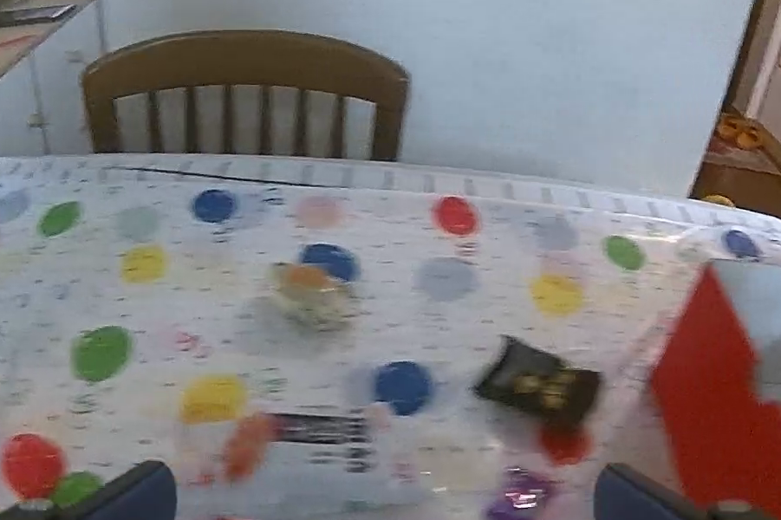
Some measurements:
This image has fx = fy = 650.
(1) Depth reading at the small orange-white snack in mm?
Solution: 428 mm
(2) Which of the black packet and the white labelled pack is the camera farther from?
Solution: The black packet
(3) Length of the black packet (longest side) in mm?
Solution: 73 mm
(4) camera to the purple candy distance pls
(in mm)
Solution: 359 mm
